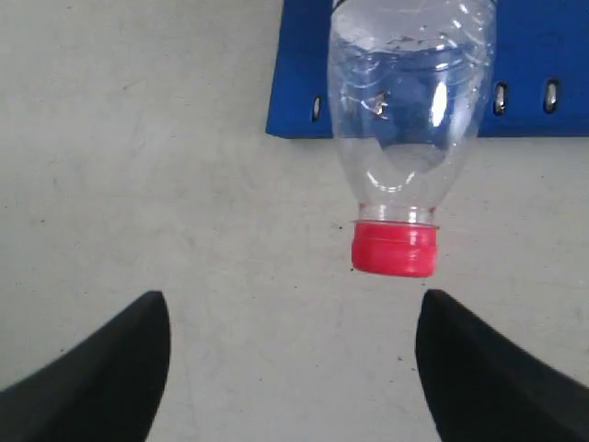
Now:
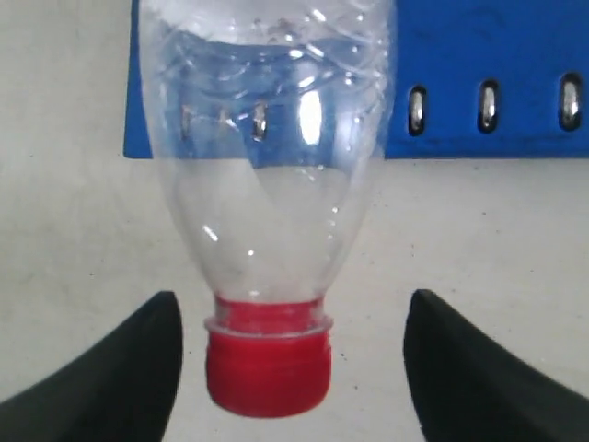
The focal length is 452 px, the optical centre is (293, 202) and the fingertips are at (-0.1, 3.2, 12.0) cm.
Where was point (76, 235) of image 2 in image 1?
[206, 197]
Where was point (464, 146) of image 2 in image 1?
[533, 122]
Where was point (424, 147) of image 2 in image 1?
[505, 123]
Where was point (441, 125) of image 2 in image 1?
[517, 108]
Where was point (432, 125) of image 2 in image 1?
[510, 108]
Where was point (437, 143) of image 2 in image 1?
[514, 120]
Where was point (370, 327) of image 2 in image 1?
[448, 262]
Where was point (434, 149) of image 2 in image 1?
[512, 125]
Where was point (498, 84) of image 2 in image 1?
[559, 81]
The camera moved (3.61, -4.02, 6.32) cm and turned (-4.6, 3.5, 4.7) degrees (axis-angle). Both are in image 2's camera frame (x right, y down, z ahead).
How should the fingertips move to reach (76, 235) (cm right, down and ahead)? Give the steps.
Same point in image 1: (206, 197)
Lens distortion: small
Without the rotation = (206, 197) rotated by (4.6, -3.5, -4.7) degrees = (175, 169)
Disparity in x = 175 − 76 = 99 px
Pixels from centre = 175 − 293 = -118 px
Depth = (focal length × move right − pixels from centre × move ahead) / disparity = (452 × 3.61 − (-118) × 6.32) / 99 = (1631.72 − (-745.76)) / 99 = 2377.48 / 99 = 24.0 cm
Right of the camera = (x − centre x) × depth / focal length = (76 − 293) × 24.0 / 452 = -11.5 cm
Down from the camera = (y − centre y) × depth / focal length = (235 − 202) × 24.0 / 452 = 1.8 cm
From the fingertips = (right, down, depth) − fingertips = (-11.5, 1.8, 24.0) − (-0.1, 3.2, 12.0) = (-11.4, -1.4, 12.0) cm
Between the fingers? no
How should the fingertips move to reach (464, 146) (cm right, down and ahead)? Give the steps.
Same point in image 1: (533, 122)
Lens distortion: small
Without the rotation = (533, 122) rotated by (4.6, -3.5, -4.7) degrees = (494, 69)
Disparity in y = 69 − 146 = -77 px
Pixels from centre = 69 − 202 = -133 px
Depth = (focal length × move down − pixels from centre × move ahead) / disparity = (452 × (-4.02) − (-133) × 6.32) / (-77) = (-1817.04 − (-840.56)) / (-77) = -976.48 / (-77) = 12.7 cm
Right of the camera = (x − centre x) × depth / focal length = (464 − 293) × 12.7 / 452 = 4.8 cm
Down from the camera = (y − centre y) × depth / focal length = (146 − 202) × 12.7 / 452 = -1.6 cm
From the fingertips = (right, down, depth) − fingertips = (4.8, -1.6, 12.7) − (-0.1, 3.2, 12.0) = (4.9, -4.8, 0.7) cm
Between the fingers? no
